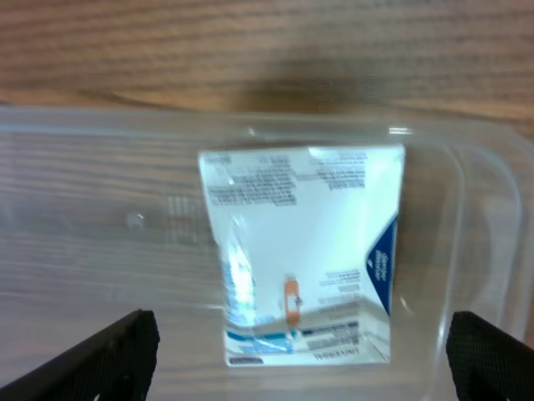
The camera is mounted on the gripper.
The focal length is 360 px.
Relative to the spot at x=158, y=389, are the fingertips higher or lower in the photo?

higher

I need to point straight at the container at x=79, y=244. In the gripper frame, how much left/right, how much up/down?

13.1 cm left, 4.3 cm down

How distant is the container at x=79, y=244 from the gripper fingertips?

17.7 cm

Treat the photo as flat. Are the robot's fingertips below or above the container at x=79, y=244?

below

